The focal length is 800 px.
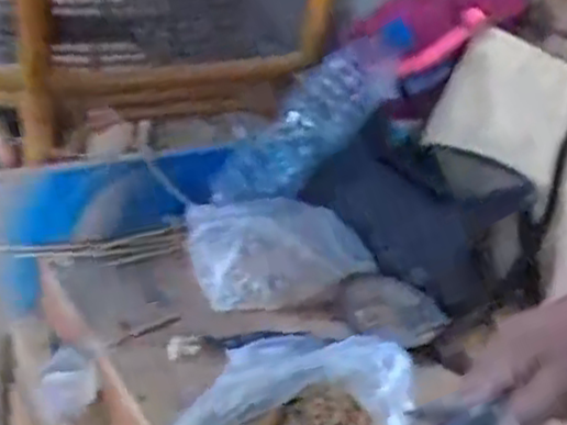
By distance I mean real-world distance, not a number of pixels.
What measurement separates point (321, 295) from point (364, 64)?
0.254 m

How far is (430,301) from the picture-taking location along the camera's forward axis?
0.743 m

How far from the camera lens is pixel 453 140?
33.07 inches

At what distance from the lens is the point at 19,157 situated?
86.3cm

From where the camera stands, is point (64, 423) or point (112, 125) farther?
point (112, 125)

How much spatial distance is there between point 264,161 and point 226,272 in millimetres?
140

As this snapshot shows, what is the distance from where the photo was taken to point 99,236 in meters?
0.796

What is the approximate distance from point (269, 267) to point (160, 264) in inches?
4.43

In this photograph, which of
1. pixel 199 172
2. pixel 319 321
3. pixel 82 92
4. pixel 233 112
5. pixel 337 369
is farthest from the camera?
pixel 233 112

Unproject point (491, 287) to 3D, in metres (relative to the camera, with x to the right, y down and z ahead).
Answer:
(0.204, 0.074, 0.786)

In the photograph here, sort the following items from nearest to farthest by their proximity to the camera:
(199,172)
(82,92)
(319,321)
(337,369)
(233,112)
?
(337,369), (319,321), (199,172), (82,92), (233,112)

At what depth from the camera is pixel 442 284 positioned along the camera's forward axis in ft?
2.536

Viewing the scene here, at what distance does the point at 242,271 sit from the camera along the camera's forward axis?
736 mm

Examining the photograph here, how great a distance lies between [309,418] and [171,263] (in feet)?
0.797

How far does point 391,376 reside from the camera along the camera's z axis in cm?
60.2

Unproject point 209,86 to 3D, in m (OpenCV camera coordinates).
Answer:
(-0.092, -0.157, 1.005)

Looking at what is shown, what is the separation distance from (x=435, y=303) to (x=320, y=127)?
0.223 m

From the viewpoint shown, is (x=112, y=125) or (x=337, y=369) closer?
(x=337, y=369)

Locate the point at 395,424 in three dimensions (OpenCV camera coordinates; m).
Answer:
(0.082, 0.157, 0.585)

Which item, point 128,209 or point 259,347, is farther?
point 128,209

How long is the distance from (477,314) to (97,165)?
0.386 metres

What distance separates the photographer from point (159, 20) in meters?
1.258

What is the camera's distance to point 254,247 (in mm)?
748
